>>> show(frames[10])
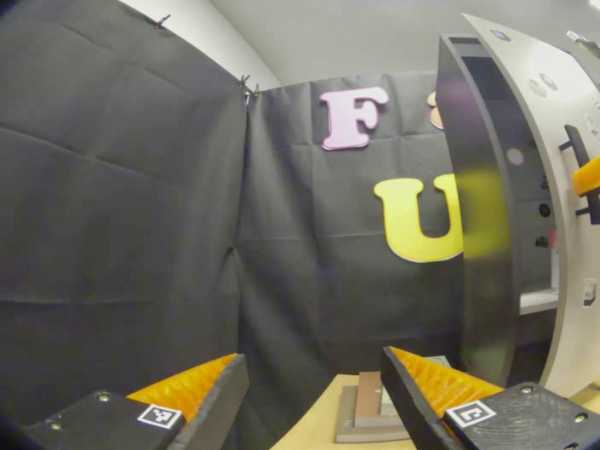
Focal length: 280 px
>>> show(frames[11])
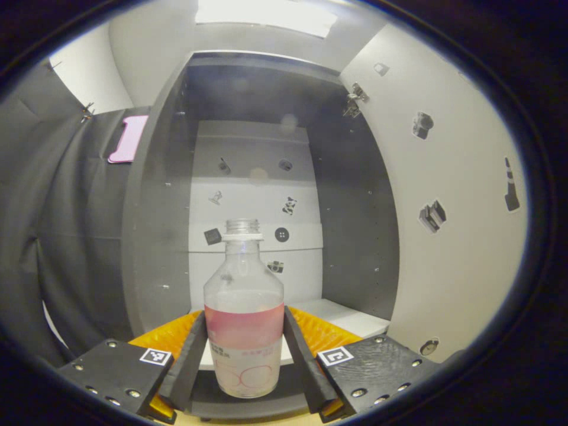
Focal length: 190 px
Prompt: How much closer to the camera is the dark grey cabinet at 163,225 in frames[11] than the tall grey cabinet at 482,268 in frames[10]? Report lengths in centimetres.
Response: 25.3 cm

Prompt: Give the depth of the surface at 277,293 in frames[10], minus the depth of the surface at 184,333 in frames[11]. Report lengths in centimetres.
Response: 86.3 cm

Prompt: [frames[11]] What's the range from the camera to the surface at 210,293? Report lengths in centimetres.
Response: 11.5 cm

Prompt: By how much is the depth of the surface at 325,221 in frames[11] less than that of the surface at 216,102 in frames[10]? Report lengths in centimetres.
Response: 49.7 cm

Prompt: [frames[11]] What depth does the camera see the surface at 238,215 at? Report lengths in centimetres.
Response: 48.3 cm

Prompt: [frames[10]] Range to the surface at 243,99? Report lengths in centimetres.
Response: 124.4 cm

